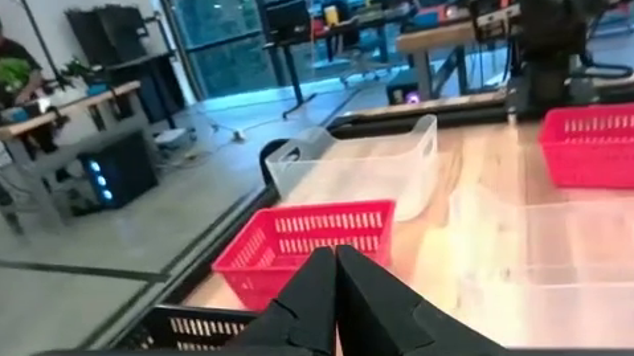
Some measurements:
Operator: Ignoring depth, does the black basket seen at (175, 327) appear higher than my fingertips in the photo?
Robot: no
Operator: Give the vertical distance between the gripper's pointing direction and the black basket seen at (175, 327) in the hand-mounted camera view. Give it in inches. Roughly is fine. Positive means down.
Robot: +7
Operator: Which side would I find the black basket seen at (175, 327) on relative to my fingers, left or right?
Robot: left
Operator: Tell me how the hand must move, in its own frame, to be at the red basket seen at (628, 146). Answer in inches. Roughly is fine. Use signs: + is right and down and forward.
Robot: [+12, +2, +12]
